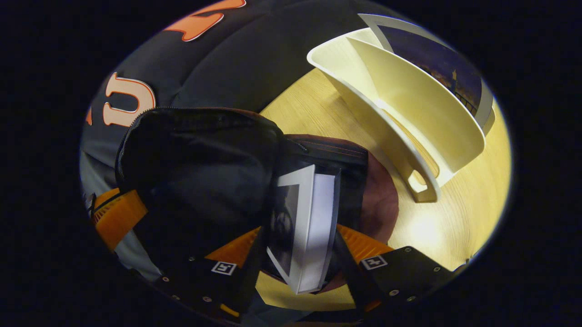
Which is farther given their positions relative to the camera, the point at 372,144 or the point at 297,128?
the point at 297,128

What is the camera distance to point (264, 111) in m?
0.491

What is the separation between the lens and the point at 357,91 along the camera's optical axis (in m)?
0.110

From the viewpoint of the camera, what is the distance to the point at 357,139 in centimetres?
26.1

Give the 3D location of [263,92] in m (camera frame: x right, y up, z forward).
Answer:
(-0.095, 0.284, 0.426)

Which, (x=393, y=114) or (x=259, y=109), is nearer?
(x=393, y=114)

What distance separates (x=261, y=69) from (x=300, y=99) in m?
0.162

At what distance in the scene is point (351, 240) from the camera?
3.64 inches

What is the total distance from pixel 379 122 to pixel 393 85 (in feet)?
0.458

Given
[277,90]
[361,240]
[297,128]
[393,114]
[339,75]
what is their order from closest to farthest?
[361,240]
[339,75]
[393,114]
[297,128]
[277,90]

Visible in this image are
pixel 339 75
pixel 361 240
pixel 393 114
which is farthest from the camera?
pixel 393 114

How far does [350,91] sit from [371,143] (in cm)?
15.2

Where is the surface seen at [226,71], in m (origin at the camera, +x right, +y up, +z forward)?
(-0.175, 0.296, 0.283)

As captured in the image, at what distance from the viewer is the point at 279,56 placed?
305 mm

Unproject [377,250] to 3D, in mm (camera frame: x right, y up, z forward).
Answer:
(58, -63, 71)

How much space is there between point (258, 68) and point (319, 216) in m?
0.444

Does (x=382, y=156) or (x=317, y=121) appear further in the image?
(x=317, y=121)

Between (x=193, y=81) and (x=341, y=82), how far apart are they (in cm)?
37.7

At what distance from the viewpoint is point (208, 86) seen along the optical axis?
0.297 m

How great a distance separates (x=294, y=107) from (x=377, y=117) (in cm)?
33.1

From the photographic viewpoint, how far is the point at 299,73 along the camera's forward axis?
1.338 feet

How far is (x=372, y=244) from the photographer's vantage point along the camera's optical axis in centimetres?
8.1

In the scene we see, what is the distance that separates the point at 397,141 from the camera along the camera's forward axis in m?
0.108
